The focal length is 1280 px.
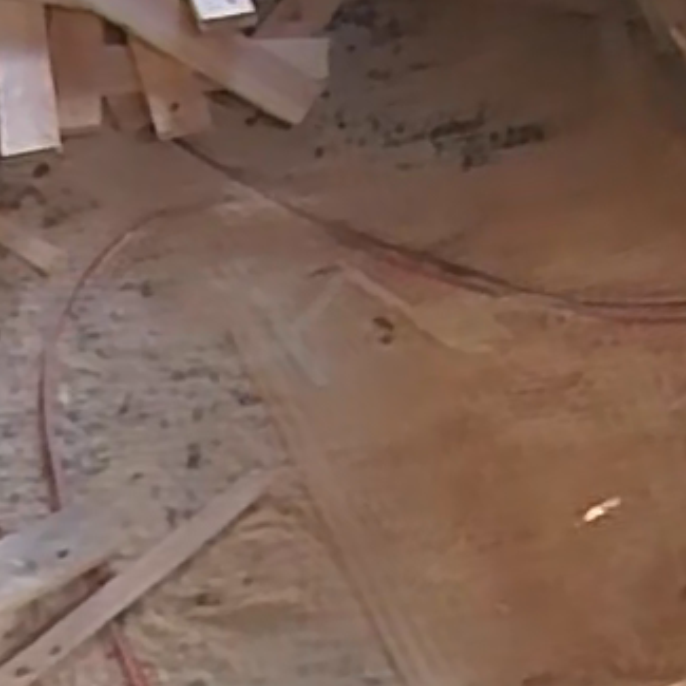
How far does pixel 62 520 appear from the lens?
131.8 cm

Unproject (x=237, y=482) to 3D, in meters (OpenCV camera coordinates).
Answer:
(-0.113, 0.147, 1.388)

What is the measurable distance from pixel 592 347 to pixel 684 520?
7.87 inches

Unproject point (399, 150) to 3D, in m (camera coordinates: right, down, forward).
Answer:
(0.072, -0.244, 1.601)

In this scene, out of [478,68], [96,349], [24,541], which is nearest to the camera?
[24,541]

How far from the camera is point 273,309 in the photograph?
1.478 metres

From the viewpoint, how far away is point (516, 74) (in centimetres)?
163.6

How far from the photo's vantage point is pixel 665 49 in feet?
5.073

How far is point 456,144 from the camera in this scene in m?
1.600

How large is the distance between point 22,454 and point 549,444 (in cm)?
56.6

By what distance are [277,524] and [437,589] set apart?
183 mm

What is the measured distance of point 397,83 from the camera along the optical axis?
167.2 cm

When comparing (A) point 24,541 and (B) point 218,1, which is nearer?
(A) point 24,541

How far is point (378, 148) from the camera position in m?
1.591

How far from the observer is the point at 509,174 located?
61.16 inches

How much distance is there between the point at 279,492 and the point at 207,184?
0.390m

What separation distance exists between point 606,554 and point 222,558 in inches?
15.40

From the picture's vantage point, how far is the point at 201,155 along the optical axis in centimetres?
154.7

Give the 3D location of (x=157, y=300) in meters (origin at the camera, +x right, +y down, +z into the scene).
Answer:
(-0.217, -0.050, 1.492)

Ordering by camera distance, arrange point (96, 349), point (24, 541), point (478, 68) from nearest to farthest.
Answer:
1. point (24, 541)
2. point (96, 349)
3. point (478, 68)

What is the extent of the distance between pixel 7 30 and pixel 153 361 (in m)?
0.487

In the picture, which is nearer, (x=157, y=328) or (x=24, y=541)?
(x=24, y=541)

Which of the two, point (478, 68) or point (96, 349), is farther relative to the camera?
point (478, 68)
